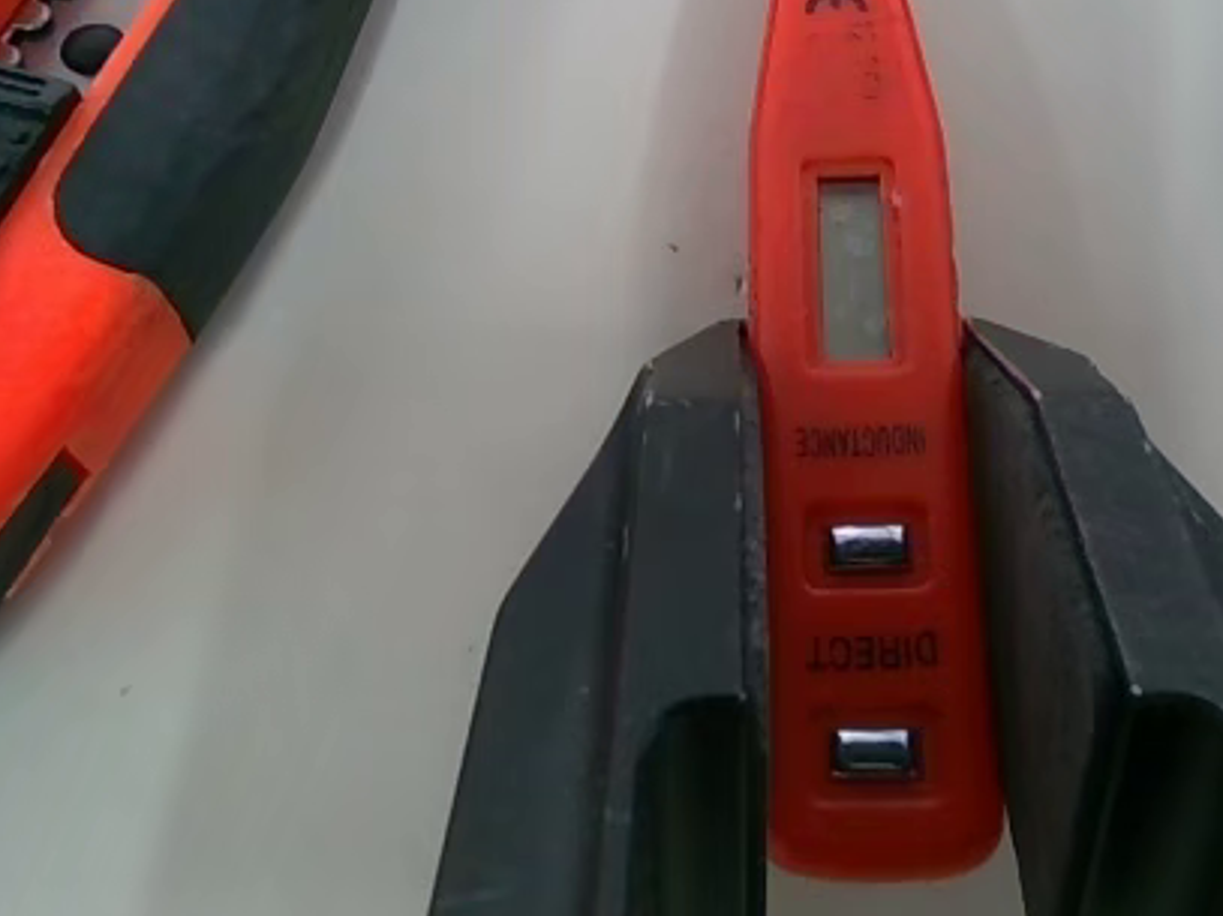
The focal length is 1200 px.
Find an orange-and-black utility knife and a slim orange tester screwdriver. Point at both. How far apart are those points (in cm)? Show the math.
Orange-and-black utility knife: pixel (97, 154), depth ≈ 9.3 cm
Slim orange tester screwdriver: pixel (857, 334), depth ≈ 8.8 cm
Difference in the image plane ≈ 6.1 cm
Depth difference = 9.3 - 8.8 = 0.5 cm
Total distance = √(difference in the image plane² + depth difference²) = √(6.1² + 0.5²) = 6.1 cm
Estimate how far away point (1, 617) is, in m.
0.091
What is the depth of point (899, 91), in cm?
9.6
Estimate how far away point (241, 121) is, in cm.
9.8
